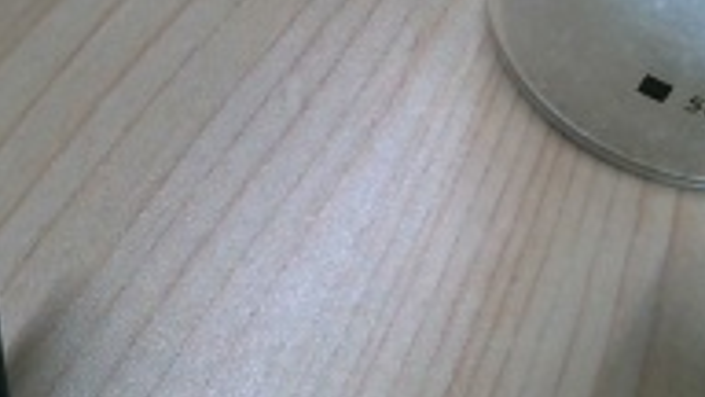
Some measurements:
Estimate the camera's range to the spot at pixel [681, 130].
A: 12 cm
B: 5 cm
A
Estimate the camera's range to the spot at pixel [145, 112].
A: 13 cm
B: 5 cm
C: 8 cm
A
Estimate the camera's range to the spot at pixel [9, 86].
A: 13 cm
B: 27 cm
A
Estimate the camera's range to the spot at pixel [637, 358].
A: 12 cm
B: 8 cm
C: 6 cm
A
